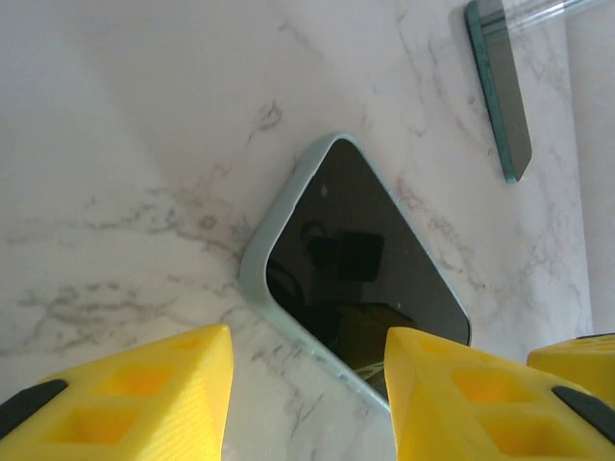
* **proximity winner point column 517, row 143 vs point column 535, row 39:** Point column 517, row 143.
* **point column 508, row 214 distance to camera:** 31 centimeters.
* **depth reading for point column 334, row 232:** 13 centimeters.
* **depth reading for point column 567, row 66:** 60 centimeters.
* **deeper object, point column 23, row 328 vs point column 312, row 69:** Point column 312, row 69.
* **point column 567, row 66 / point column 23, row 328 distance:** 77 centimeters.
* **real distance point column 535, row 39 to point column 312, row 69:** 44 centimeters.
